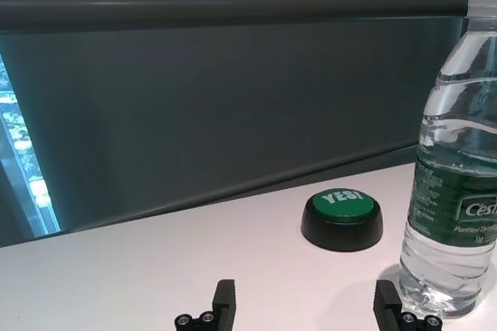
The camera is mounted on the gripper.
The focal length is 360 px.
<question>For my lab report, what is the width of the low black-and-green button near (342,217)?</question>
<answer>7.8 cm</answer>
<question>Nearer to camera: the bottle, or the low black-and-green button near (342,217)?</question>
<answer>the bottle</answer>
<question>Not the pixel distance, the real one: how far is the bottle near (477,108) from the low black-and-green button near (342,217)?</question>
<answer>16.4 cm</answer>
